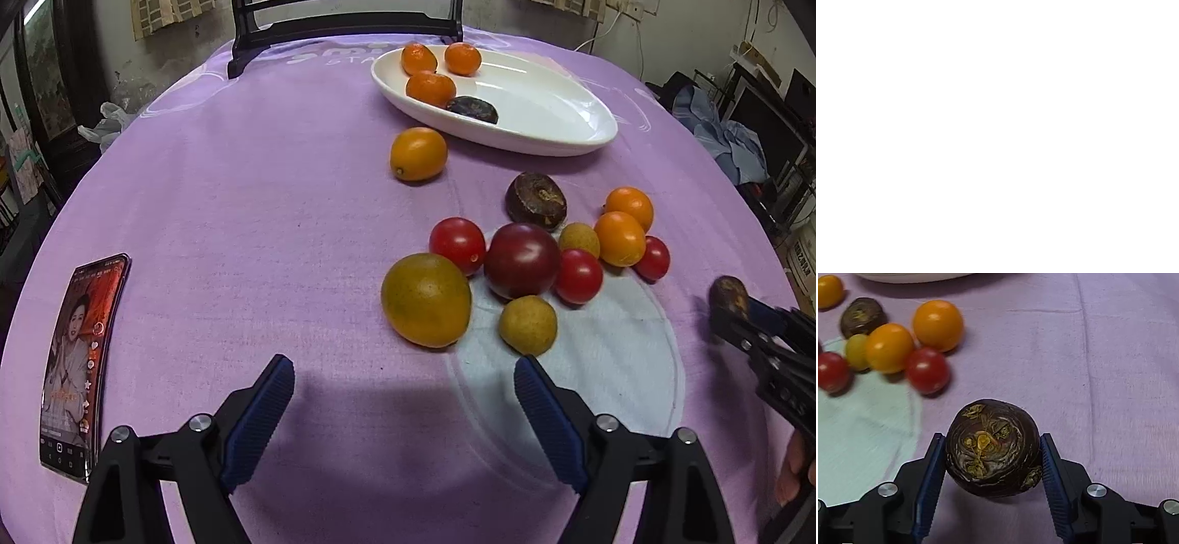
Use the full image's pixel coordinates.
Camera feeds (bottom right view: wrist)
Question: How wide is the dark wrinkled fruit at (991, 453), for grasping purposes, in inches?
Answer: roughly 1.6 inches

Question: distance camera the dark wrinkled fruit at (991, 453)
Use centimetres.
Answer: The dark wrinkled fruit at (991, 453) sits about 10.2 centimetres away.

